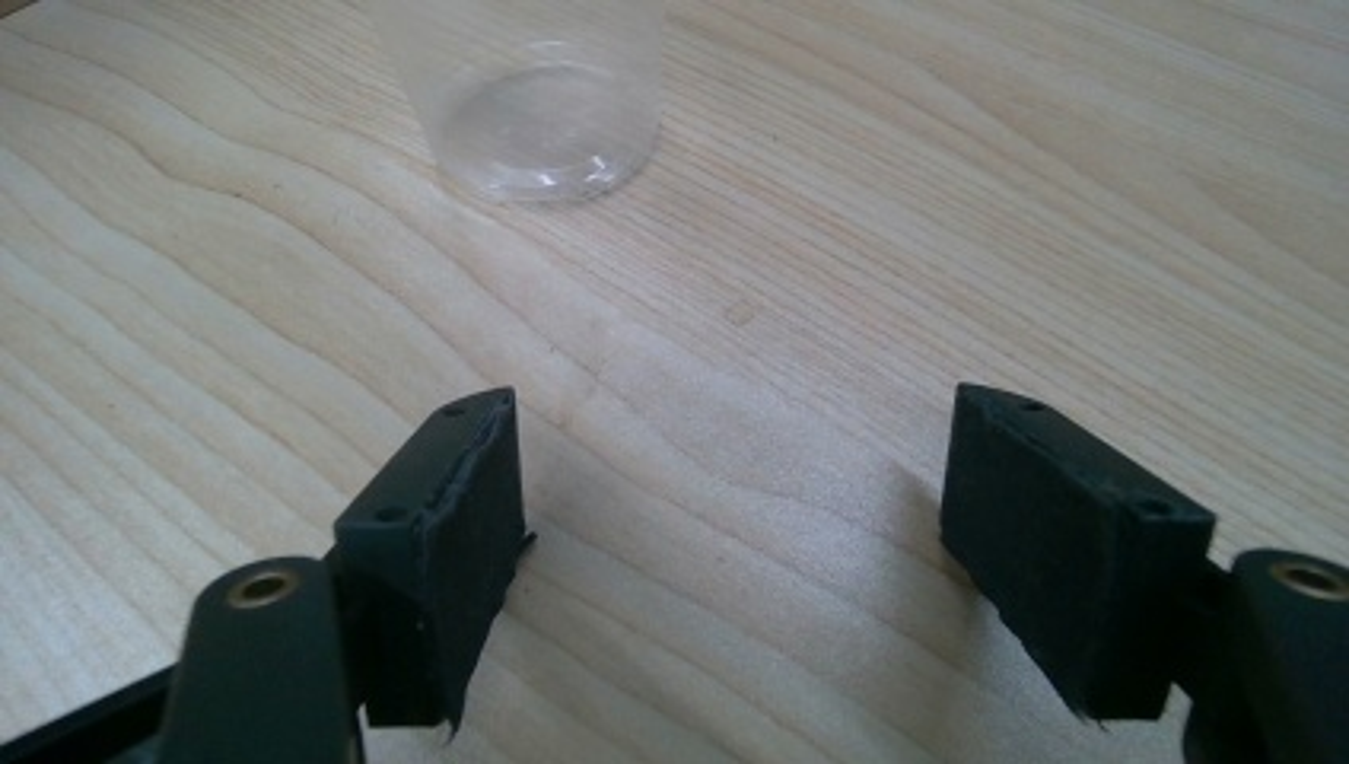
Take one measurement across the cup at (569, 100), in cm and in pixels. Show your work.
True size: about 4.8 cm
Edge pixels: (412, 100), (660, 100)
Size in pixels = 660 - 412 = 248 px
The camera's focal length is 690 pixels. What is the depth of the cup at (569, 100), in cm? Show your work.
Distance from the camera = focal length * true size / size in pixels = 690 * 4.8 / 248 = 13.4 cm
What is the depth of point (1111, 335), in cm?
12.7
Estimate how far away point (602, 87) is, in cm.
12.9
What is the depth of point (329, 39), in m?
0.171
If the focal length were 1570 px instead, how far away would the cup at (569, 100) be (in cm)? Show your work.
Distance from the camera = focal length * true size / size in pixels = 1570 * 4.8 / 248 = 30.4 cm
